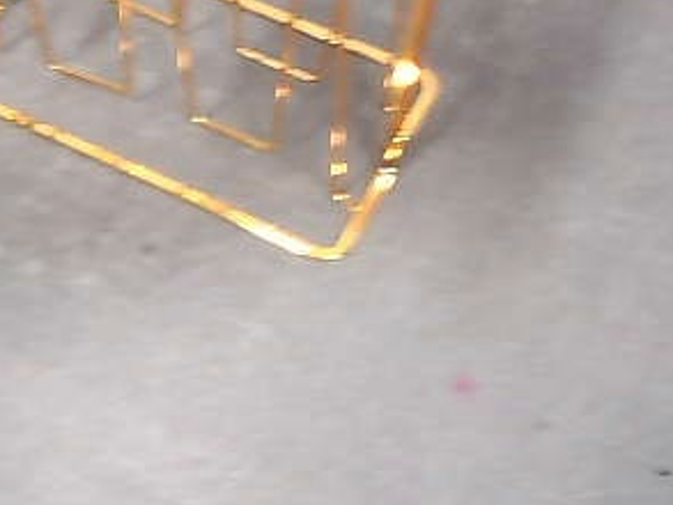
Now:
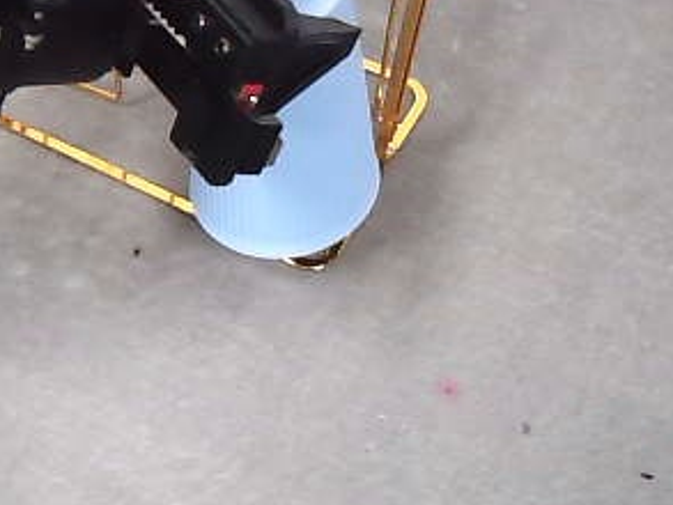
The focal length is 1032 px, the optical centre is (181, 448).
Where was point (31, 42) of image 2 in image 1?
moved
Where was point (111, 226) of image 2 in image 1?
[123, 223]
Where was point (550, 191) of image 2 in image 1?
[565, 187]
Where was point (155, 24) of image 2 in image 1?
moved
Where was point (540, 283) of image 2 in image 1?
[556, 279]
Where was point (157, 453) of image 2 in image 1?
[172, 450]
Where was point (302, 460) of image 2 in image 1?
[317, 457]
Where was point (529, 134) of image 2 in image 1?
[544, 129]
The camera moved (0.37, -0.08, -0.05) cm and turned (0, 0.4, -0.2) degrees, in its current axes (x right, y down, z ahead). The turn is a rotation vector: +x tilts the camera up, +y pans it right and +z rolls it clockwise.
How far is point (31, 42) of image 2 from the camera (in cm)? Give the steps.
Same point in image 1: it moved, so can't triangulate
Depth by eye ≈ 30.2 cm
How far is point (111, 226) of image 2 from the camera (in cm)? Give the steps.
Same point in image 1: (123, 223)
Lens distortion: small
With the camera's turn undone = (123, 223) rotated by (0, -0.4, 0.2) degrees = (117, 223)
Parallax in x = 117 − 111 = 6 px, too small to triangulate
Depth by eye ≈ 49.5 cm
